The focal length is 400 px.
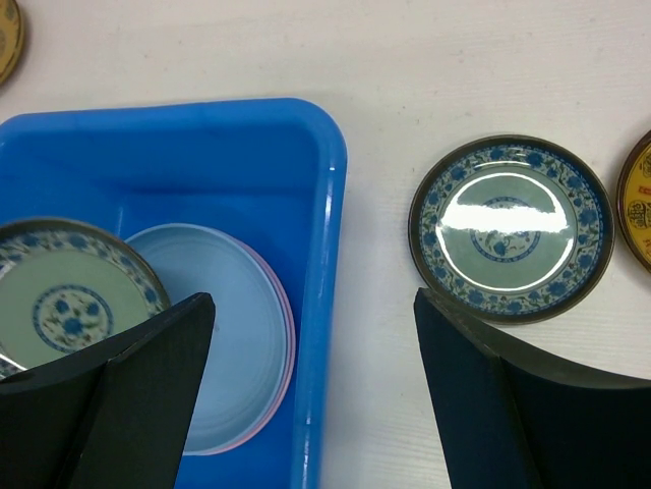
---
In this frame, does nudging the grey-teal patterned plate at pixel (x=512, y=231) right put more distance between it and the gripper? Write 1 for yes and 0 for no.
1

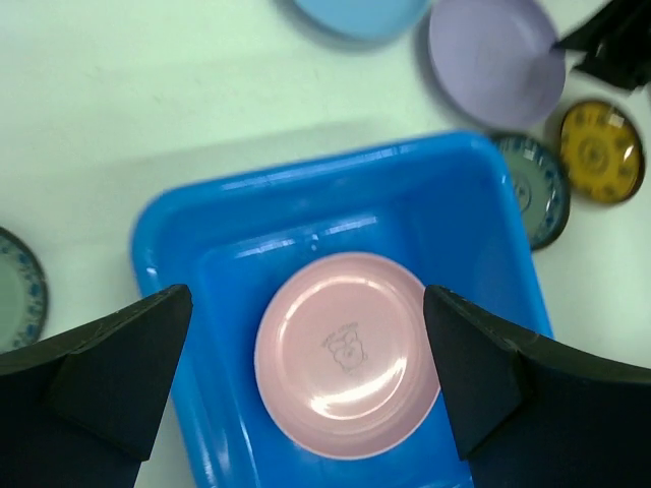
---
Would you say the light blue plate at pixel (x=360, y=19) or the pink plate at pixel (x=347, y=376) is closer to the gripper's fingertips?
the pink plate

